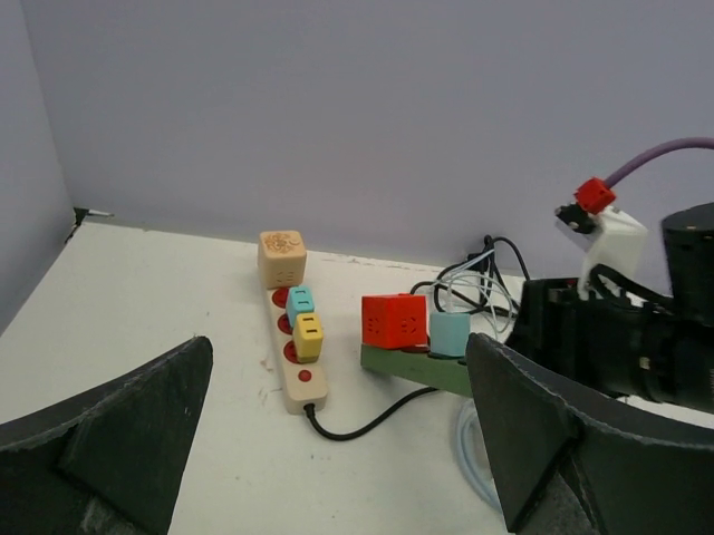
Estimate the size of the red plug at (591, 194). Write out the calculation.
Physical size ≈ 2.3 cm
Edge pixels: (582, 184), (604, 208)
Size in the image = √((604 − 582)² + (208 − 184)²) = 33 px
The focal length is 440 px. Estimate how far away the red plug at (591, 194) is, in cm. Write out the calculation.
Distance = focal length × physical size / size in the image = 440 × 2.3 / 33 = 30.7 cm
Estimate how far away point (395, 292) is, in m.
0.678
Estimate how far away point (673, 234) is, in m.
0.224
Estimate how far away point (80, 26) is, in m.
0.514
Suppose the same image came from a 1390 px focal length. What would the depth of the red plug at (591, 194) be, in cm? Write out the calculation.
Distance = focal length × physical size / size in the image = 1390 × 2.3 / 33 = 96.9 cm
